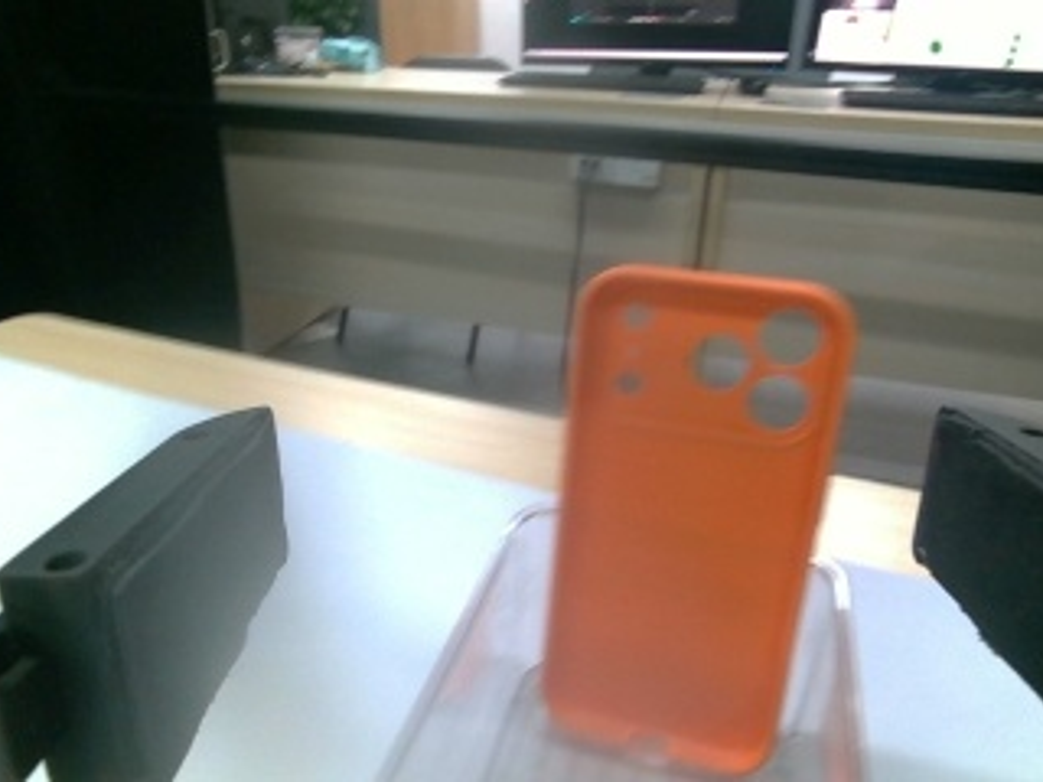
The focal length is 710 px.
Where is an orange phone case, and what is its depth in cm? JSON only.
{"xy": [708, 382], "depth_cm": 20.3}
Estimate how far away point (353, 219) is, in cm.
153.7
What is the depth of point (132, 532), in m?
0.07
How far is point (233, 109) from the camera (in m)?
1.15
